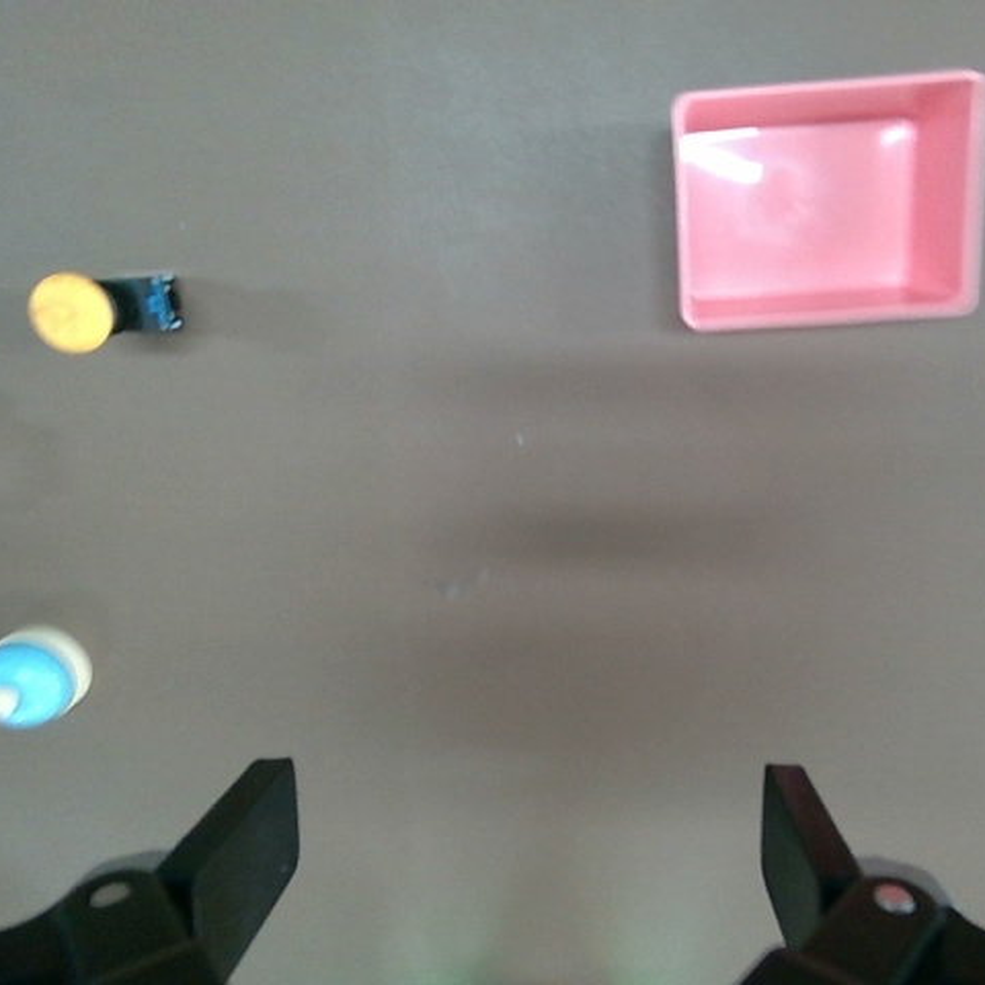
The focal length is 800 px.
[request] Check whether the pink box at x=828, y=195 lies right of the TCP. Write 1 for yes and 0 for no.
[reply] 1
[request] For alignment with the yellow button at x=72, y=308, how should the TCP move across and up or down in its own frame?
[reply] Go 0.247 m left and 0.126 m up.
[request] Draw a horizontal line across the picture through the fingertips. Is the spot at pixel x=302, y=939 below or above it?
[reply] The spot at pixel x=302, y=939 appears below the fingertips in the picture.
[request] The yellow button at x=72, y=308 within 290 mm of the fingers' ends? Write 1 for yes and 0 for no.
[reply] 0
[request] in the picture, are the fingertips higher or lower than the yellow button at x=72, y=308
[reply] In the picture, the fingertips appear lower than the yellow button at x=72, y=308.
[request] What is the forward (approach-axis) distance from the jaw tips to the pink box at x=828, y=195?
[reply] I'd say 0.303 m.
